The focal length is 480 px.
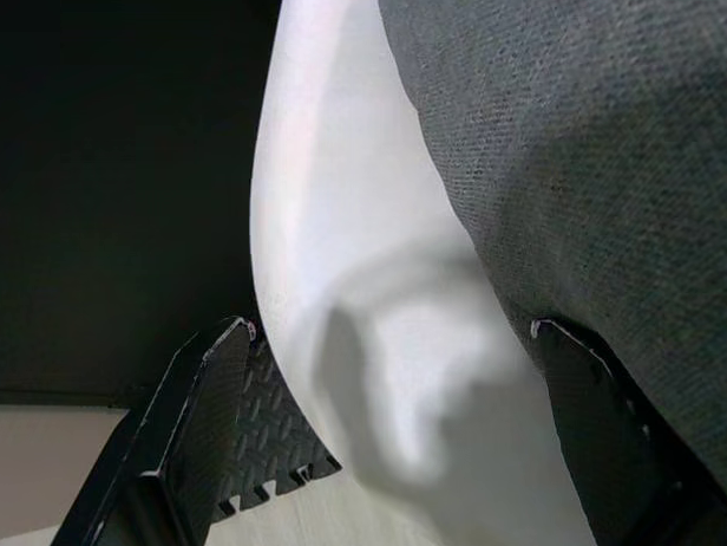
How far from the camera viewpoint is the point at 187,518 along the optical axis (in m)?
0.073

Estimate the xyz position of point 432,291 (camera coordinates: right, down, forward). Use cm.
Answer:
(2.7, 0.7, 18.6)

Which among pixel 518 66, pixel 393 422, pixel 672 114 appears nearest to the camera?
pixel 672 114

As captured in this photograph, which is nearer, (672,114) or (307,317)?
(672,114)

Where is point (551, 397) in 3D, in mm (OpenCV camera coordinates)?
(40, 27, 102)

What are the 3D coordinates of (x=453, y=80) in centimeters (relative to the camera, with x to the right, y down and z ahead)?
(2.1, -4.5, 11.2)

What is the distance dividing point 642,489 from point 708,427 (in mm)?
14

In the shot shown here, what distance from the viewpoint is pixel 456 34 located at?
0.114 m

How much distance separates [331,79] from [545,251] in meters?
0.182

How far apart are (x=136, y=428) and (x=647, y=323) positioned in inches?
3.00

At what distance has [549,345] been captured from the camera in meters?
0.102

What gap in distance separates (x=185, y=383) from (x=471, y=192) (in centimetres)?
7.7

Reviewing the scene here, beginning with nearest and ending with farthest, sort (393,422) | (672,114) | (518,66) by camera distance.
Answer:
(672,114) < (518,66) < (393,422)

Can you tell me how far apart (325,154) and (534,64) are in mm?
154

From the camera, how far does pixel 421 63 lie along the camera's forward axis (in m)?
0.134

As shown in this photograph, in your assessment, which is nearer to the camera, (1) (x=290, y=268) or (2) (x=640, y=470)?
(2) (x=640, y=470)

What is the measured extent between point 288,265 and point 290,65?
0.106 m

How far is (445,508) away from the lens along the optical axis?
0.167m

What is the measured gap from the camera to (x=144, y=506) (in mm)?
66

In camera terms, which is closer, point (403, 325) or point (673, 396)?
point (673, 396)

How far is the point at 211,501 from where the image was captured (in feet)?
0.269

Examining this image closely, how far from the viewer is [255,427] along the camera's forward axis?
70.7 cm

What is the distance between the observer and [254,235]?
0.780ft
